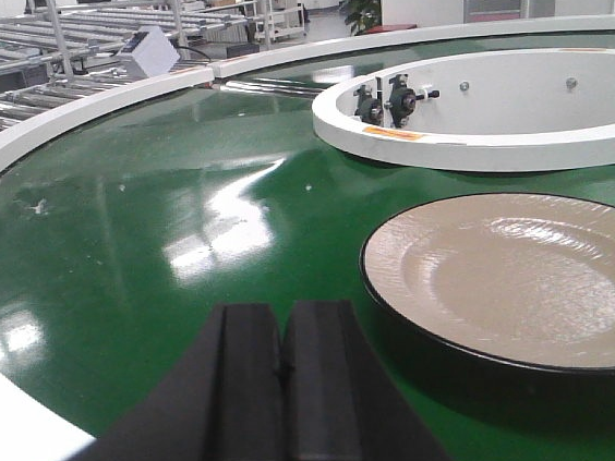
How far is point <26, 256> from where the picture was taken? Reply in plain English. Answer: I'd estimate 540 mm.
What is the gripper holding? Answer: Nothing
How far does the camera sit from point <380, 373>? Reply in plain English. Answer: 98 mm, roughly.
Of point <77, 107> and the green conveyor belt located at <163, 242>, which is a longer way from the camera? Reply in plain English. Answer: Point <77, 107> sits farther back.
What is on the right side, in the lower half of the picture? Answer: It is a round, shallow object with a beige top and a dark side, like a tray or pan.
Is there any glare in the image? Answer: Yes, bright light reflects off the shiny green surface.
